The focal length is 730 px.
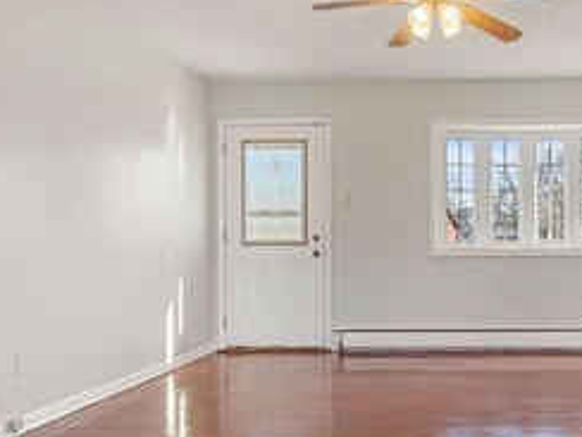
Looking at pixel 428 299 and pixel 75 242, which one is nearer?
pixel 75 242

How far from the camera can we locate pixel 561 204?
6515 mm

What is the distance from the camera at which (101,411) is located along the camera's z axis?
464 cm

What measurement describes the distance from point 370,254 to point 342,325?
0.71 metres

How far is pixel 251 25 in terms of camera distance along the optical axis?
5.12 meters

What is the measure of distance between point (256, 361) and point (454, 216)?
2.21 metres

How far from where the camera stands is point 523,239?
659 cm

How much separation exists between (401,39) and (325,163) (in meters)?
2.70

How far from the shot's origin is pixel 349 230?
6804 millimetres

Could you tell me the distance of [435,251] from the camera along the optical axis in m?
6.65

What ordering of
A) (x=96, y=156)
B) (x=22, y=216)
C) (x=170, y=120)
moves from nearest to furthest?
(x=22, y=216) → (x=96, y=156) → (x=170, y=120)

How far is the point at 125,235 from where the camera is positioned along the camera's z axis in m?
5.35

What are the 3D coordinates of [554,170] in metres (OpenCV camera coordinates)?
(2.47, -0.45, 6.54)

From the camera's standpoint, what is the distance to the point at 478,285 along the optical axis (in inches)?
258

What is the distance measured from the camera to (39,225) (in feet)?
14.3

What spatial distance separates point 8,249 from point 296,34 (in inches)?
94.2

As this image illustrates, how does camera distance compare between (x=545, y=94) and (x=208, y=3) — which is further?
(x=545, y=94)

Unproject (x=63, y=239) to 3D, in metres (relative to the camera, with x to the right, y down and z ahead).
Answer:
(-1.25, 0.13, 4.58)

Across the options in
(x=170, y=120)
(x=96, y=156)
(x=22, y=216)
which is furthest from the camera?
(x=170, y=120)

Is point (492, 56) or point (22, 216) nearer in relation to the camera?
point (22, 216)

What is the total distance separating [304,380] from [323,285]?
1550 millimetres

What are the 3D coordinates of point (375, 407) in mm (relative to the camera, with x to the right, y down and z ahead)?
(526, 1144, 4411)

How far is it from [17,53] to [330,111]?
315 cm
